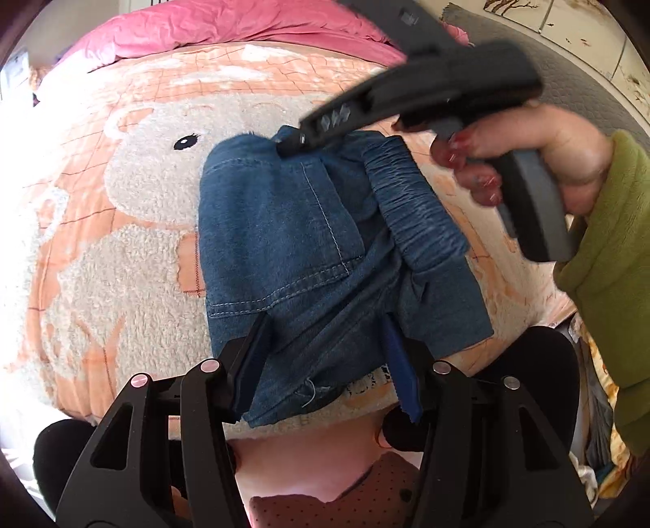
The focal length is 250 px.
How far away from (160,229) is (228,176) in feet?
0.229

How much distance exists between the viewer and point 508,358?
8.26 inches

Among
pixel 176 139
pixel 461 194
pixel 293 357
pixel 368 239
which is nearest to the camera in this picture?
pixel 293 357

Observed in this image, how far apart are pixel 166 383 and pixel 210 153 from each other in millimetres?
156

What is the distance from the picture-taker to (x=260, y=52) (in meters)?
0.383

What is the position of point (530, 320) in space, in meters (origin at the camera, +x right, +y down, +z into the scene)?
(0.238, 0.070, 0.211)

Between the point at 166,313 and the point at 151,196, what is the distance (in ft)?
0.341

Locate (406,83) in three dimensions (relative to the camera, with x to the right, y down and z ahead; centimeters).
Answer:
(3.1, -6.7, 7.5)

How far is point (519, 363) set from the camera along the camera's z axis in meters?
0.196

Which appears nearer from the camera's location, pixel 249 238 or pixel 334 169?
pixel 249 238

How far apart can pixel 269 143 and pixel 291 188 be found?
0.045 m

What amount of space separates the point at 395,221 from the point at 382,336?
0.211ft

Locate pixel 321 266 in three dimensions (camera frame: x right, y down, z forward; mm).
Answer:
(-2, 3, 125)

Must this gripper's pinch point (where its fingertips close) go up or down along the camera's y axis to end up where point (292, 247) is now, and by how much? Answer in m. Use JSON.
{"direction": "up", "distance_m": 0.041}

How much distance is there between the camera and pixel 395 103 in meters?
0.081

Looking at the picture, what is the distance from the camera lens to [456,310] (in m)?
0.152

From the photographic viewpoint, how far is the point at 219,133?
23.2 cm

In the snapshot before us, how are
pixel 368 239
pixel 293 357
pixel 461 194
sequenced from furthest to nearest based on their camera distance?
pixel 461 194 > pixel 368 239 > pixel 293 357

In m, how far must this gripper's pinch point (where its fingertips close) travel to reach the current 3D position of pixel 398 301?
0.046

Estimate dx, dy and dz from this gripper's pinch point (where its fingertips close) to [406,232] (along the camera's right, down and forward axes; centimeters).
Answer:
(4.6, -5.0, 0.4)

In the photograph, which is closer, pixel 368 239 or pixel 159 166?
pixel 368 239

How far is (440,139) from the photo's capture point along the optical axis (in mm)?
110

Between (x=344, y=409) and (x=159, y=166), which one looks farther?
(x=159, y=166)

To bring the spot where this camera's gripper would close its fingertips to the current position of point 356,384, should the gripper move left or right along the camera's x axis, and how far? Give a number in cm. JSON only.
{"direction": "right", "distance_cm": 2.0}

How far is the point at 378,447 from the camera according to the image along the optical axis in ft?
1.595

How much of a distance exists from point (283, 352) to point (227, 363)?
0.040 metres

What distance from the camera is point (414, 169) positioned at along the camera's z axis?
0.480 ft
